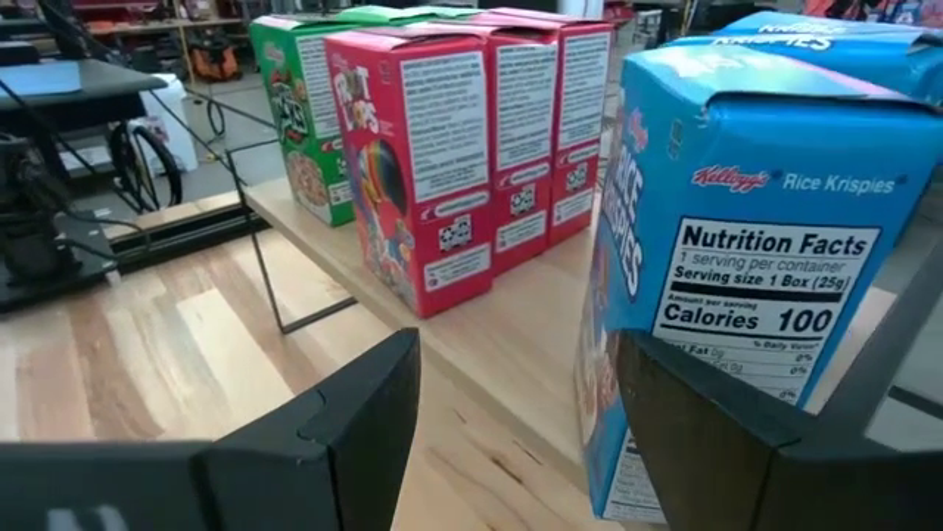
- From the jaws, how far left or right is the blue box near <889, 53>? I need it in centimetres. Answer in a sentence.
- To line the gripper up with the blue box near <889, 53>, it needs to move 9.3 cm to the right.
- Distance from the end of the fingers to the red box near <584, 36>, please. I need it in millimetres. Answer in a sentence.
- Measured from the fingertips, the red box near <584, 36> is 191 mm away.
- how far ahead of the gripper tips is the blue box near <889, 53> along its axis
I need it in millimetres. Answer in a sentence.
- Moving straight along its axis, the tool tip reaches the level of the blue box near <889, 53> after 35 mm.
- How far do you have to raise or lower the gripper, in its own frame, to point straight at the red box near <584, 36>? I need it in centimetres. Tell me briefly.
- You'd move 8.1 cm up.
